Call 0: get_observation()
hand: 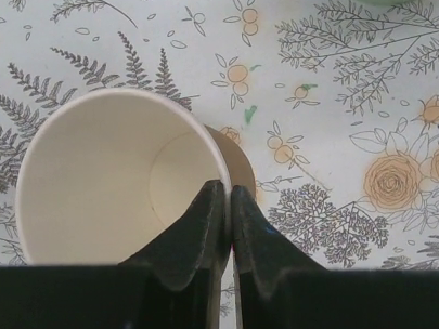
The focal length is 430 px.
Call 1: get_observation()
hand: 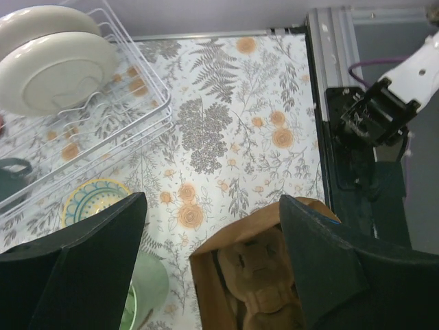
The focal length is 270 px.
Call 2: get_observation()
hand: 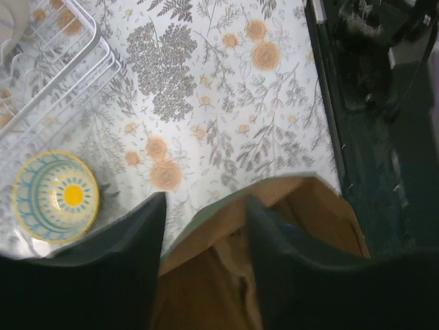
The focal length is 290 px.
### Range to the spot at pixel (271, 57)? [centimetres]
Close to 40.8 centimeters.

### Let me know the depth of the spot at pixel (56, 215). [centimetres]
Roughly 40.5 centimeters.

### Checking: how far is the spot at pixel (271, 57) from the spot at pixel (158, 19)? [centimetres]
Estimated: 17.8 centimeters.

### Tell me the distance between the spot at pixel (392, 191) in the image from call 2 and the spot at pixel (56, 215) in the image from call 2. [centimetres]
approx 46.9 centimeters

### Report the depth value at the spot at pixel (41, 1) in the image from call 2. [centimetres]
I'd say 43.4 centimeters.

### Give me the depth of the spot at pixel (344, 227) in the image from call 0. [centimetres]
Around 29.2 centimeters.

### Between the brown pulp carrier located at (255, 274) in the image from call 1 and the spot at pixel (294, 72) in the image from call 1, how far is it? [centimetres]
Straight line: 38.6 centimeters.

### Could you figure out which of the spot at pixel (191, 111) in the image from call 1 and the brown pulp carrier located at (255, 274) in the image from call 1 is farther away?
the spot at pixel (191, 111) in the image from call 1

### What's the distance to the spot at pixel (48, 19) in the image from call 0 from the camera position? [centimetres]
The spot at pixel (48, 19) in the image from call 0 sits about 26.0 centimeters away.

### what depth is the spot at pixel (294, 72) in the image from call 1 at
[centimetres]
I'd say 53.6 centimeters.

